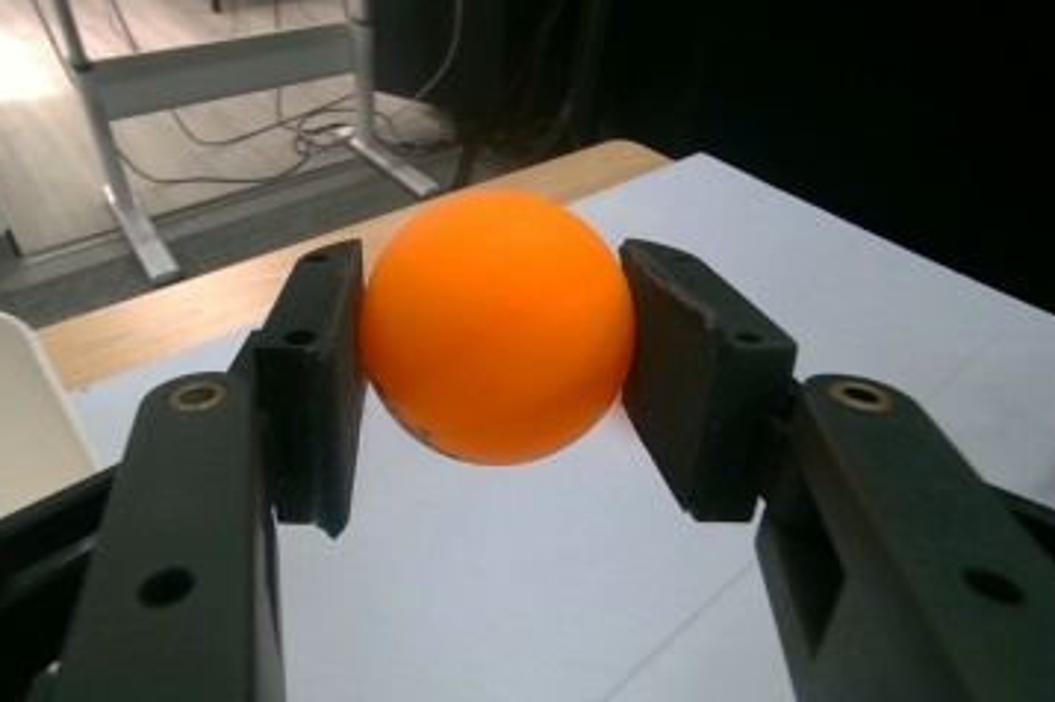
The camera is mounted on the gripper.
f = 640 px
> Depth estimate for the ball at (496, 328), please. Answer in mm. Answer in JSON.
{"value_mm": 95}
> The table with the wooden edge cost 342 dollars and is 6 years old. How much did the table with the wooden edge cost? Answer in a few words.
342 dollars
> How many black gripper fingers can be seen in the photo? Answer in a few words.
Two fingers
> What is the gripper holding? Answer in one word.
Ball
> will need to grip the ball at (496, 328), how wide is it
Answer in mm. Answer in JSON.
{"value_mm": 45}
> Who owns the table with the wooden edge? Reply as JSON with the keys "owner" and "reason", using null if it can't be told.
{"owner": null, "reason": "The photo doesn't show who owns the table."}
